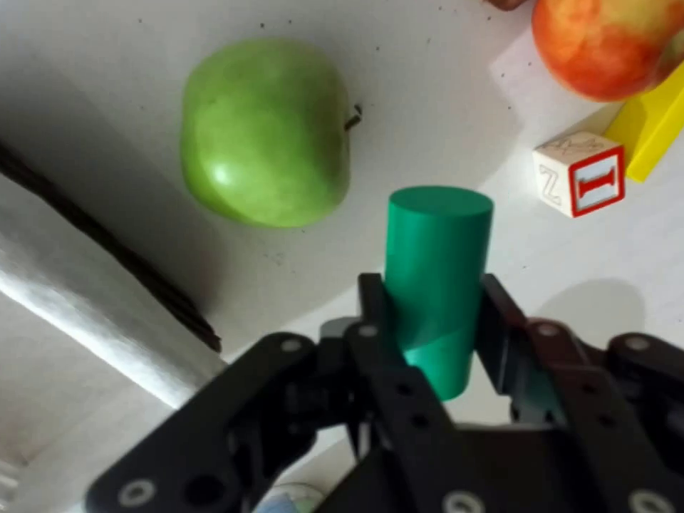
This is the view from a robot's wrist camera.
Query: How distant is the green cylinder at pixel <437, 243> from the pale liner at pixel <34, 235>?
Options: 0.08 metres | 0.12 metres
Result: 0.12 metres
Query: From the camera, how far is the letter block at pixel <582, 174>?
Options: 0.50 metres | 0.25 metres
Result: 0.25 metres
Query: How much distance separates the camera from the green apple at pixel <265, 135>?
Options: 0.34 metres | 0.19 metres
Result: 0.19 metres
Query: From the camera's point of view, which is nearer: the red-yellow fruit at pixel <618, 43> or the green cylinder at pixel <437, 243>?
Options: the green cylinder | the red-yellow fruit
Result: the green cylinder
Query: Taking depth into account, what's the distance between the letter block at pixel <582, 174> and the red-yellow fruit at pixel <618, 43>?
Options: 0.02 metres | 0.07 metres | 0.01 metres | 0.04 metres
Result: 0.07 metres
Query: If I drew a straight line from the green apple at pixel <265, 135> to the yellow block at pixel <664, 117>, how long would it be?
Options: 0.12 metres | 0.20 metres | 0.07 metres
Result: 0.20 metres
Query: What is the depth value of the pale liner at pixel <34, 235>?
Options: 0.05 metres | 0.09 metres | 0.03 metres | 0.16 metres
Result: 0.16 metres
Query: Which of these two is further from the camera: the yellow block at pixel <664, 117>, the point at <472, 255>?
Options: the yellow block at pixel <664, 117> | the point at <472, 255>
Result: the yellow block at pixel <664, 117>
